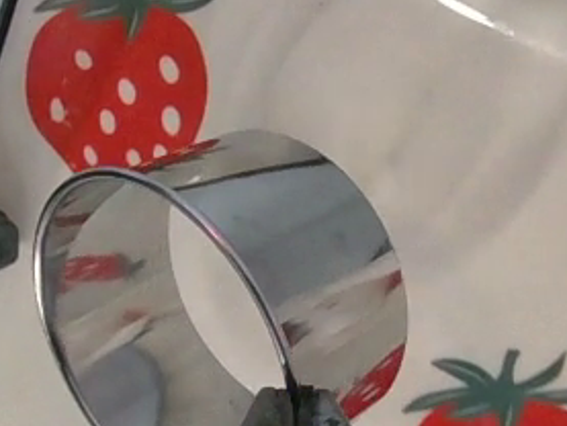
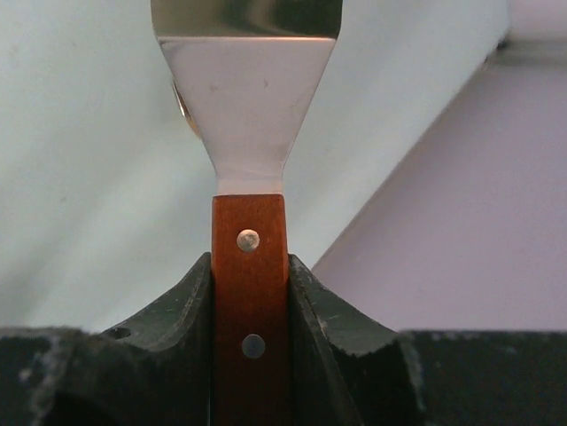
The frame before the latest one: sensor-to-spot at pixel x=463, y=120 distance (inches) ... 7.9
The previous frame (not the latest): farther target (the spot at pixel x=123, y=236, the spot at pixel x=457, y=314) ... spot at pixel x=457, y=314
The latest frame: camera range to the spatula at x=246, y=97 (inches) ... 4.2
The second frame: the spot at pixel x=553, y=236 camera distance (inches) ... 15.8
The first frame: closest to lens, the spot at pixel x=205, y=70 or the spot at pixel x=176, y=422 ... spot at pixel x=176, y=422
